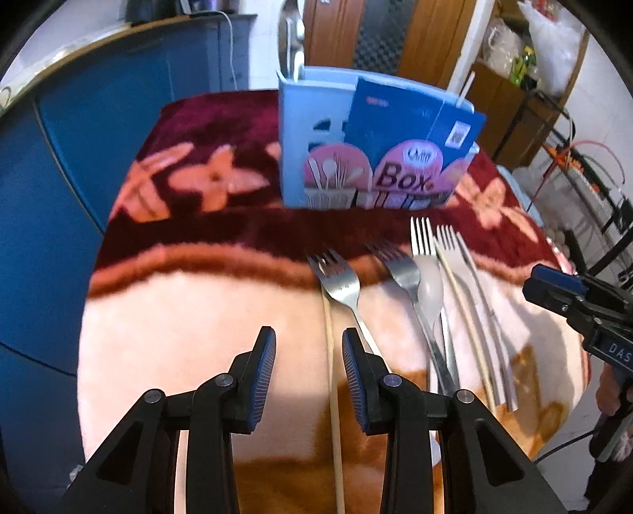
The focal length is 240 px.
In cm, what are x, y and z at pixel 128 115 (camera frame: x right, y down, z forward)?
(-48.7, -41.3, 41.1)

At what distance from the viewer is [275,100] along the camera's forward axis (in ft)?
1.080

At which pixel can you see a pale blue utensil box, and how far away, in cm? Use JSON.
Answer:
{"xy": [317, 166], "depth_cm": 16.9}

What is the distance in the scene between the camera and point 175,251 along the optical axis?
16.9cm

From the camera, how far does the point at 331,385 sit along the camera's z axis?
0.136 metres

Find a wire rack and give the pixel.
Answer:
(586,190)

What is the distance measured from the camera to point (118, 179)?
0.472 metres

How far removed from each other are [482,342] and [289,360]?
15.1 cm

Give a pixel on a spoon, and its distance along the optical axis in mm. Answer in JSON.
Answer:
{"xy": [429, 285], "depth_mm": 165}

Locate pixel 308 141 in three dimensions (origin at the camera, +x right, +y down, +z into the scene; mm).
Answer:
(-2, -90, 154)

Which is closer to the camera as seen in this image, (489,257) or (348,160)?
(348,160)

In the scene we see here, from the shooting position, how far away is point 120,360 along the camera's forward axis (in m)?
0.123

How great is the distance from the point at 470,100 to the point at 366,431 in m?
1.373

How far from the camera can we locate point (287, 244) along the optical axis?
0.599ft

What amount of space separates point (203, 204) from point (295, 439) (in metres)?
0.215

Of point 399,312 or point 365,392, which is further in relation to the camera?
point 399,312

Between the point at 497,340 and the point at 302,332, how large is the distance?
165 mm

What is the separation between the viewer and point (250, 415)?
0.066m

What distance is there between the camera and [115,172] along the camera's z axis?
451mm

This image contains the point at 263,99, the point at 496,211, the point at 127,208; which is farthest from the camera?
the point at 263,99
